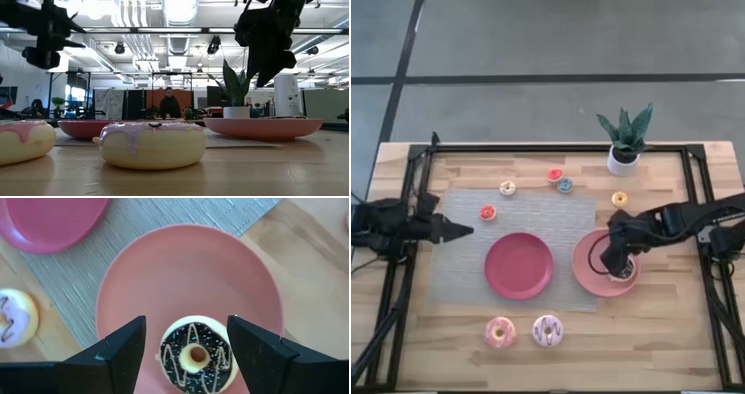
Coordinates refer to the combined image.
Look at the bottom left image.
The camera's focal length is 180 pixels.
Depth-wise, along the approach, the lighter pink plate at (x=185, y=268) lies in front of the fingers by 11 cm.
